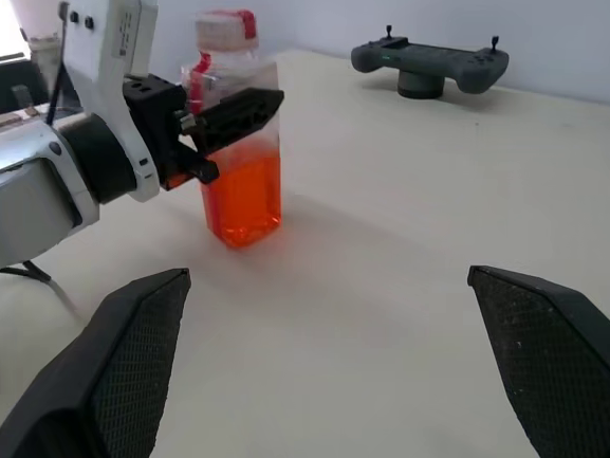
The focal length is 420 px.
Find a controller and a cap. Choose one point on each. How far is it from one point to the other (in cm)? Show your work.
Controller: at (424, 65), depth ≈ 54.9 cm
Cap: at (224, 31), depth ≈ 25.5 cm
Offset across the image ≈ 24.3 cm
Depth offset = 54.9 − 25.5 = 29.4 cm
Distance = √(offset across the image² + depth offset²) = √(24.3² + 29.4²) = 38.1 cm
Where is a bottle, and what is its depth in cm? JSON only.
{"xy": [243, 200], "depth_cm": 32.0}
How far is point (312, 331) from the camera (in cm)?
25.9
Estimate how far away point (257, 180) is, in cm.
32.0
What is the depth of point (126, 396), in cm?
6.6
